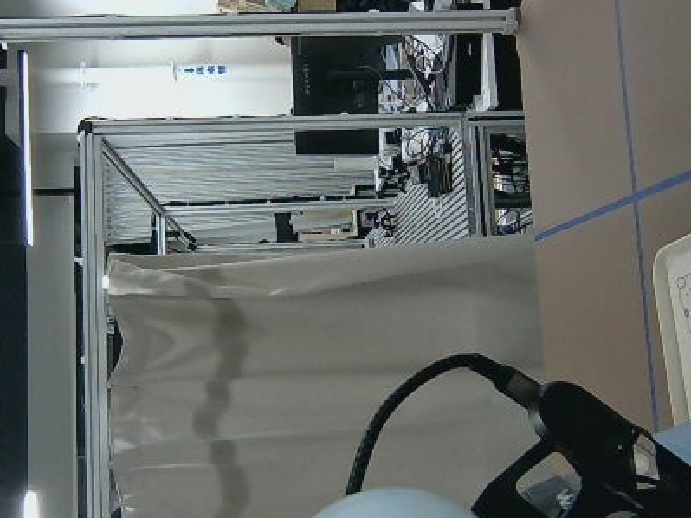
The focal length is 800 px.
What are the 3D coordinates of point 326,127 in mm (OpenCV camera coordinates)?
(-47, -328, 1994)

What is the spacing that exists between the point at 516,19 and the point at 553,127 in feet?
0.828

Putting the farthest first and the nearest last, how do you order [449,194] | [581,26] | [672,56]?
1. [449,194]
2. [581,26]
3. [672,56]

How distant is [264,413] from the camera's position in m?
1.852

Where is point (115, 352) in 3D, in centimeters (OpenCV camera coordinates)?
(-54.4, 22.1, 189.8)

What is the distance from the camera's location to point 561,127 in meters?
1.212

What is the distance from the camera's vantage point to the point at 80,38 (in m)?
1.349

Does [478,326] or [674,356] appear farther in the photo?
[478,326]

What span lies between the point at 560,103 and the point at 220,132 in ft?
3.684

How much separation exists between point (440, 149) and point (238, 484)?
103.2cm

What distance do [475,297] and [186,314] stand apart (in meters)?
0.677

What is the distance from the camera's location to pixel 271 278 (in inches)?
73.71

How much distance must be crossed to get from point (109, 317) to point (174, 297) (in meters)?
0.164

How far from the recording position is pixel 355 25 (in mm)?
1360

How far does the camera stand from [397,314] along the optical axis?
6.145ft

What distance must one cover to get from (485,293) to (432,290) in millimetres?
126

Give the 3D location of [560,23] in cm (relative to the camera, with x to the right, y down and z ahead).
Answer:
(32.3, -35.4, 120.0)

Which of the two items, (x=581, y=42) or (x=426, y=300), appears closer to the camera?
(x=581, y=42)

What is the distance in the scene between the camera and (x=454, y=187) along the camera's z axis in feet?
6.927

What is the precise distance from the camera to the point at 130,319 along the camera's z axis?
6.120 ft

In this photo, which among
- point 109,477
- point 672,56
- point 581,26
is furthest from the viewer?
point 109,477

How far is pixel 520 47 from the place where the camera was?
139.5 centimetres

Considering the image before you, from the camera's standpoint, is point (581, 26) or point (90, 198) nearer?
point (581, 26)
